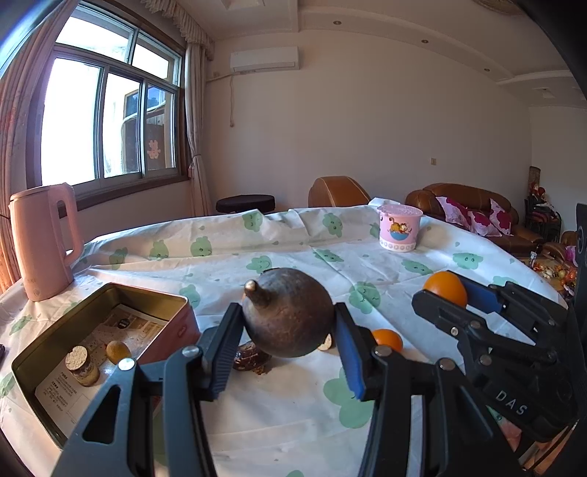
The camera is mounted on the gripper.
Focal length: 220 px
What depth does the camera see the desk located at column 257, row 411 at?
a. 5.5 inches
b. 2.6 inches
a. 5.5 inches
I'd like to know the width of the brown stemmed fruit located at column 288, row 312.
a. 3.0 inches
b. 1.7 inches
b. 1.7 inches
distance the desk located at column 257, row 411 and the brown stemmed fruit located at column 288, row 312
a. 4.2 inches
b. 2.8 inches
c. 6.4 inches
a. 4.2 inches
